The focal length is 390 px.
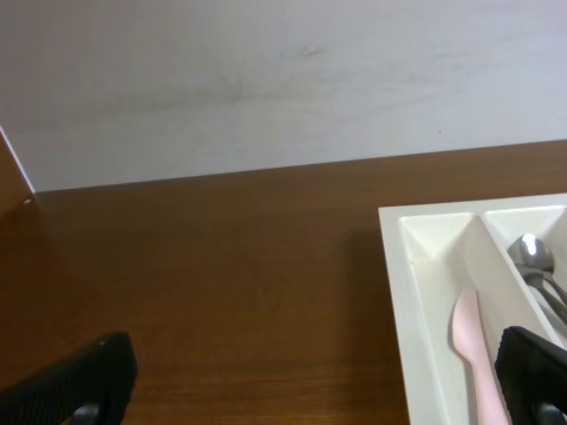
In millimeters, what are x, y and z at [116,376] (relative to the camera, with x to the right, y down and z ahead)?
(-38, 37, 91)

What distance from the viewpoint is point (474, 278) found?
32.7 cm

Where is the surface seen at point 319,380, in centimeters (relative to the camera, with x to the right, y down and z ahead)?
(2.7, 12.3, 27.9)

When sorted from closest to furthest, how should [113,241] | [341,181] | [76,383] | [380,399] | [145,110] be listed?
[76,383]
[380,399]
[113,241]
[341,181]
[145,110]

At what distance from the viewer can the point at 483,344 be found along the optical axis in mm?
272

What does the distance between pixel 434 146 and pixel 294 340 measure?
1.352 feet

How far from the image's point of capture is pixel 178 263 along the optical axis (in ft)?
1.460

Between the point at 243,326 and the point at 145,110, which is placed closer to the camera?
the point at 243,326

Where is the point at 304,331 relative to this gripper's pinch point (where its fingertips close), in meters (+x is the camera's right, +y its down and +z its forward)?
(0.010, 0.066, 0.229)

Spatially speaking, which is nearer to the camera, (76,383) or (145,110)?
(76,383)

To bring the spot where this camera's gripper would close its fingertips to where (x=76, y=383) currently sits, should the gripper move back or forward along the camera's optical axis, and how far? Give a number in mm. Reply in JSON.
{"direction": "back", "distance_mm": 18}

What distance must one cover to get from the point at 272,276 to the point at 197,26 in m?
0.376

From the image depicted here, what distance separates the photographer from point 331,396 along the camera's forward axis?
10.51 inches

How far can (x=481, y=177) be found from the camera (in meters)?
0.495

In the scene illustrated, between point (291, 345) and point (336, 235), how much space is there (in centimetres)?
15.8

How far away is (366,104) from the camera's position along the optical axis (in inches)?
22.43

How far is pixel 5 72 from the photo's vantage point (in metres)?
0.611

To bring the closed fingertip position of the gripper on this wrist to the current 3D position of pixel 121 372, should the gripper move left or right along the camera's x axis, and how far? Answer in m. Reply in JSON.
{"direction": "left", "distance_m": 0.046}

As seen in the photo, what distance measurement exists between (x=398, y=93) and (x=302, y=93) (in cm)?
14.2

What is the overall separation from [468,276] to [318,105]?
34.9 cm

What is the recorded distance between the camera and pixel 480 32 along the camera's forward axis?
1.650 ft

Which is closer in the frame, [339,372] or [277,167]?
[339,372]

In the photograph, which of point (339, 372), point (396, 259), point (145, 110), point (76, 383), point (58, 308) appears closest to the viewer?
point (76, 383)

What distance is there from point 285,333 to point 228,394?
66 mm

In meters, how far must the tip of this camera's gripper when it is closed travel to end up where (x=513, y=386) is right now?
0.047

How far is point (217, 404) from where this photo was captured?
0.279 meters

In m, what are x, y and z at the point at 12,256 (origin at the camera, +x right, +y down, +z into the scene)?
(-0.350, 0.057, 0.528)
